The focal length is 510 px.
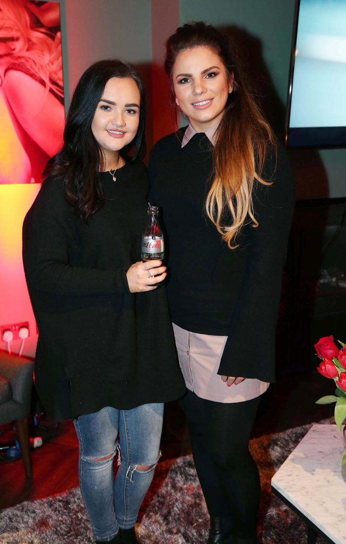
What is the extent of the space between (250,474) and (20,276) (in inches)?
68.8

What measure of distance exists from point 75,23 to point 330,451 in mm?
2329

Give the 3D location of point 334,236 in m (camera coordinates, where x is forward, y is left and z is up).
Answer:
(3.33, -1.05, 0.23)

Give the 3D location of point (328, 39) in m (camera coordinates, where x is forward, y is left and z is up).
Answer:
(2.81, -0.85, 1.28)

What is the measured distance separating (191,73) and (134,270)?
0.58 metres

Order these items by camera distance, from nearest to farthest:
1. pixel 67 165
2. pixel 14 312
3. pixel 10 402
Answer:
pixel 67 165 < pixel 10 402 < pixel 14 312

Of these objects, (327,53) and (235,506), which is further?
(327,53)

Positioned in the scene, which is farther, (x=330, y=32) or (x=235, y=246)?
(x=330, y=32)

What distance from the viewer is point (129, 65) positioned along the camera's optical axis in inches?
56.9

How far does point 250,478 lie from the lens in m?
1.52

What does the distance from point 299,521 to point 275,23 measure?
2.43 metres

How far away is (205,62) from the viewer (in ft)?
4.70

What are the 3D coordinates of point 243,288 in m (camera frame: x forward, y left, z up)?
(1.44, -0.20, -0.05)

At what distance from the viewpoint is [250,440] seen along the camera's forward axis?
2.51 metres

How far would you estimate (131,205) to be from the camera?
4.86 feet

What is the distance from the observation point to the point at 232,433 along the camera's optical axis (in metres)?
1.49

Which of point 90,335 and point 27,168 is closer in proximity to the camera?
point 90,335

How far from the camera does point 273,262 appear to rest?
1.42 metres

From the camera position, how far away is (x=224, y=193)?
4.66 ft

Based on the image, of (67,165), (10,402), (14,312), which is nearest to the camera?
(67,165)

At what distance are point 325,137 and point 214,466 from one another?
7.06 ft

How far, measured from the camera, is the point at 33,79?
2.59 m

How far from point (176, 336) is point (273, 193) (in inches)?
21.4
